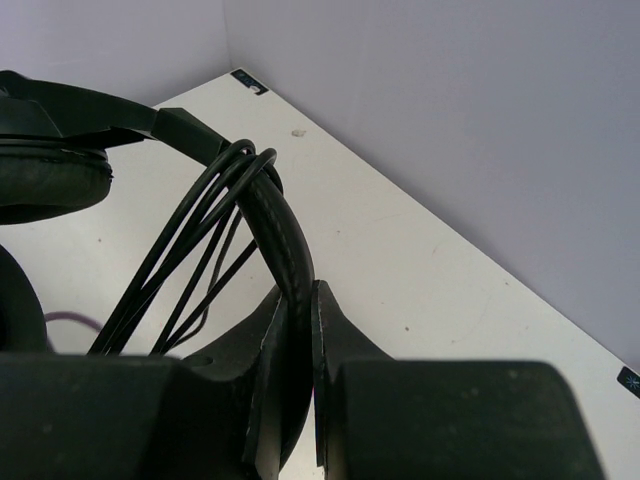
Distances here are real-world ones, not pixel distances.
* **dist the spot at pixel (297, 100) to the spot at pixel (144, 33):** 33.4 centimeters
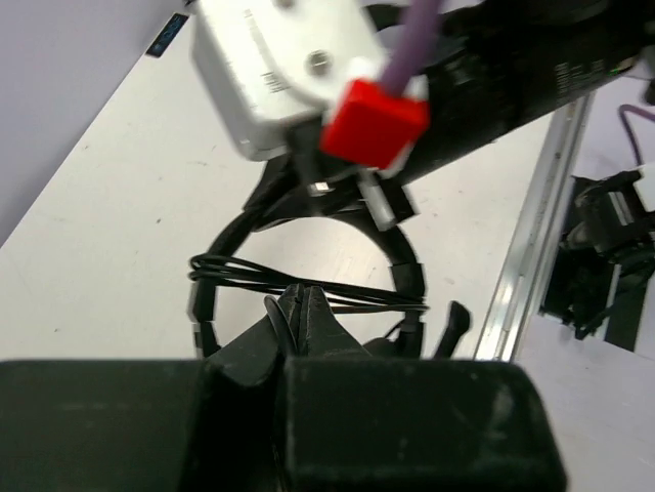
* **dist the spot at pixel (84, 95) to the spot at pixel (649, 192):** 78.8 centimeters
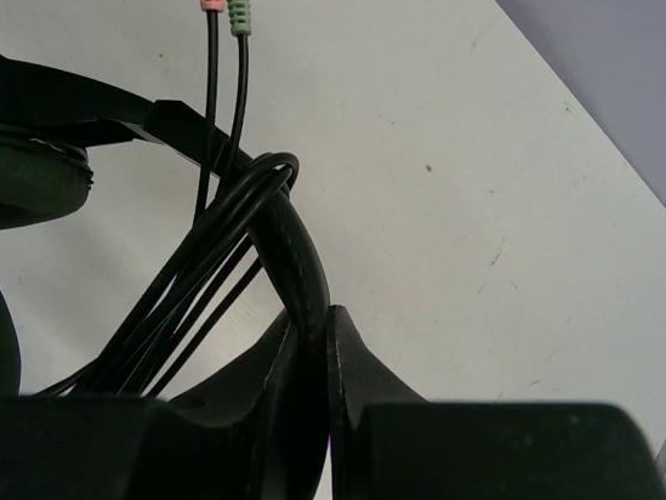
* **dist the spot at pixel (371, 199) to the spot at pixel (188, 374):** 22.1 centimeters
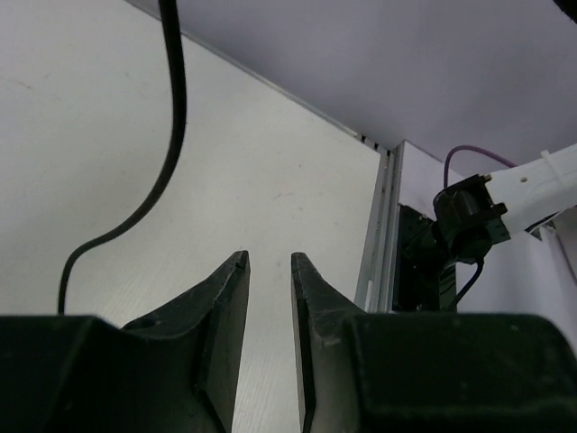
* **dist the spot at pixel (263, 156) to the spot at pixel (384, 188):** 24.0 centimeters
